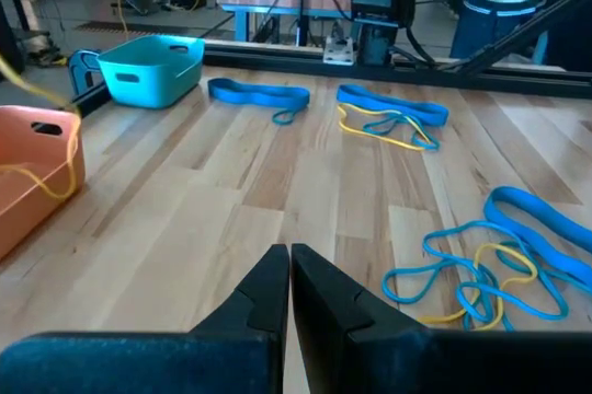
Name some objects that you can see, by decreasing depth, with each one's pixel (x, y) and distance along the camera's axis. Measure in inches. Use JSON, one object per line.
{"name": "blue strap", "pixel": [293, 100], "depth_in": 18.5}
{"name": "blue strap", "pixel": [428, 114], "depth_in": 17.4}
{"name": "turquoise plastic basket", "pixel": [146, 71], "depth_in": 16.8}

